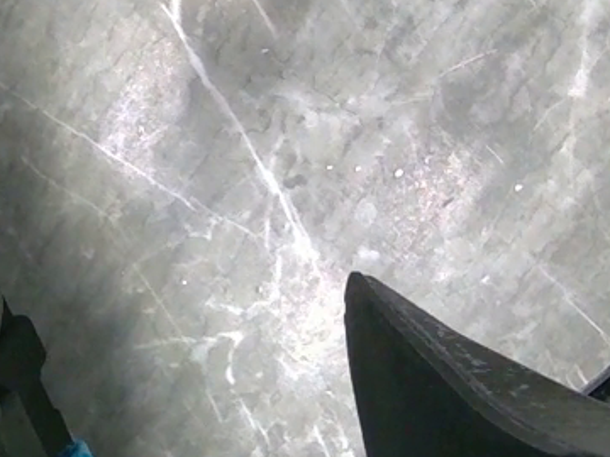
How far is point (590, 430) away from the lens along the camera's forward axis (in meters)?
0.077

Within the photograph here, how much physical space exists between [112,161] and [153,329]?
7.3cm

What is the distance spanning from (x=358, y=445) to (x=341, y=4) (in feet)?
0.601

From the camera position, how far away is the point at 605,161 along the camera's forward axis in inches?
11.21

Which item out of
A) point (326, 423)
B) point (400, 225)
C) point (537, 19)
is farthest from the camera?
point (326, 423)

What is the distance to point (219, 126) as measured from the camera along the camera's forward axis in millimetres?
276

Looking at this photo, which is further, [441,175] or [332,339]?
[332,339]

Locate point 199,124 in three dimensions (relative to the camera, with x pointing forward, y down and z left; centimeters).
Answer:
(27.5, -4.0, 4.1)

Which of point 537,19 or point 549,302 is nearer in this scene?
point 537,19

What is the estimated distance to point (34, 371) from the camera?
290mm

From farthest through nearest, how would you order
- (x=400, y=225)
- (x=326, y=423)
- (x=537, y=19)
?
(x=326, y=423), (x=400, y=225), (x=537, y=19)

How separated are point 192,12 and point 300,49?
4.2 centimetres

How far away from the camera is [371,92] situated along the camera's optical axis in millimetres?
274

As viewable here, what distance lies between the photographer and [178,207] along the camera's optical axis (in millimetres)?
286

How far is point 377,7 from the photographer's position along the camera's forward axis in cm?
26.4

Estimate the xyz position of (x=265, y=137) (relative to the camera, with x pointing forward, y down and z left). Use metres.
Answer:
(0.278, -0.035, 0.016)

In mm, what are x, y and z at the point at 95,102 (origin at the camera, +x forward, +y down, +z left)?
(272, -48, 80)

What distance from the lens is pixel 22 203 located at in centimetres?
28.4

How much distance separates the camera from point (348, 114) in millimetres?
276

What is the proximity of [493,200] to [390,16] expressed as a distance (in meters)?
0.080

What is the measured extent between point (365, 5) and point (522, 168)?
3.32 inches

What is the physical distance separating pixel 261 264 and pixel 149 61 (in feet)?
0.298

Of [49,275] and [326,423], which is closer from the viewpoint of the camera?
[49,275]
